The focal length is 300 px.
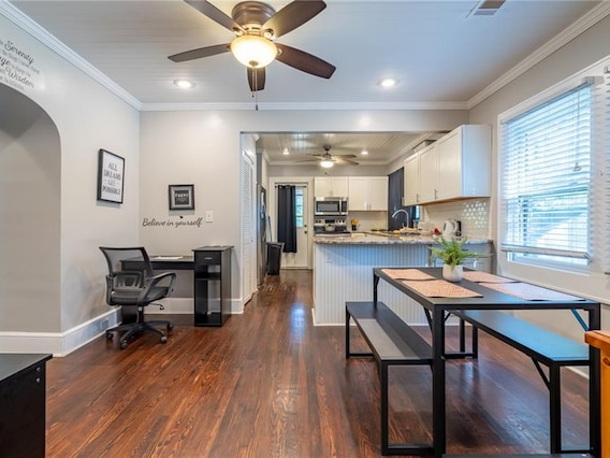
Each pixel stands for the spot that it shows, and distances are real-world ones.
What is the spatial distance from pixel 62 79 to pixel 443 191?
13.0 ft

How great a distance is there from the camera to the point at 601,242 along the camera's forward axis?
2.02 meters

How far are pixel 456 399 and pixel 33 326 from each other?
3310 millimetres

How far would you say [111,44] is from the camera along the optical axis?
8.17 ft

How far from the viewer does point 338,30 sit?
2297mm

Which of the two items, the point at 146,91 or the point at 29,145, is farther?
the point at 146,91

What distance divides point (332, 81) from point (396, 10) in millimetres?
1131

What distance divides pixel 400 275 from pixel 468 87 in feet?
8.11

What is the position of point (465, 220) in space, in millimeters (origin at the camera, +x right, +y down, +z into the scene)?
(2006, -99, 3778)

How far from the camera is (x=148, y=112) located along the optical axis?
3775 millimetres

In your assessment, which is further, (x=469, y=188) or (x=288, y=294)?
(x=288, y=294)

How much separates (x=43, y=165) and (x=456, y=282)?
3317 mm

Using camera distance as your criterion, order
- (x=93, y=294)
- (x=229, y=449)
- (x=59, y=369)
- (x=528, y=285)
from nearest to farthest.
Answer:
(x=229, y=449), (x=528, y=285), (x=59, y=369), (x=93, y=294)

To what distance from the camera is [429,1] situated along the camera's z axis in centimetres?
199

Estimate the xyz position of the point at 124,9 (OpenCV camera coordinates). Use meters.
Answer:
(-1.21, -1.47, 2.05)

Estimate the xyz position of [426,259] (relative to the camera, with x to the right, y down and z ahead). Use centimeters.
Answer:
(133, 34, 331)

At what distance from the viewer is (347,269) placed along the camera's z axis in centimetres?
334

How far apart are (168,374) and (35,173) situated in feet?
6.51

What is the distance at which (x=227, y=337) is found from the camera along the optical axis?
3.04 metres

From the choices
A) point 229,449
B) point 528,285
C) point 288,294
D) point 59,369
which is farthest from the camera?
point 288,294

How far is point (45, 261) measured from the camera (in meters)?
2.56

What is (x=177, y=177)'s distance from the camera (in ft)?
12.4

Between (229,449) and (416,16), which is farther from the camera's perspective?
(416,16)
